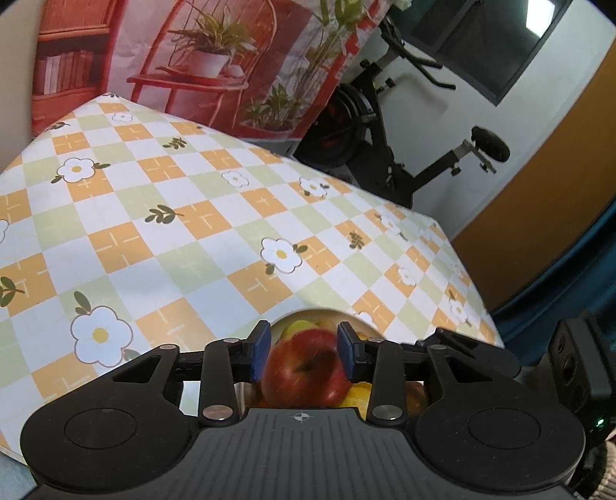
Question: What distance separates the apple at (302, 369) from the camera (centimetres)? Number only.
Answer: 14.9

Question: Of the exercise bike at (377, 131) and the spot at pixel (348, 25), which one is farther from the camera?
Answer: exercise bike at (377, 131)

Question: How far from the exercise bike at (377, 131) is the apple at (302, 369) (centimetres)? Number only.
Answer: 137.1

Question: Give me the range from the camera to the spot at pixel (272, 95). Measure in centimetres. Number only.
Answer: 102.4

Question: Give the depth of the spot at pixel (174, 314) relative to the camera. Measure in centimetres. Number only.
Answer: 24.1

Question: Give the depth of the spot at pixel (439, 111) relative to the camera. Measure in centimetres. Number only.
Answer: 126.9

Question: Give me the depth of the spot at pixel (341, 57). Measure in centimetres. Number only.
Answer: 105.4

Question: the depth at the spot at pixel (250, 74) (centimetres)? Number only.
Answer: 86.0

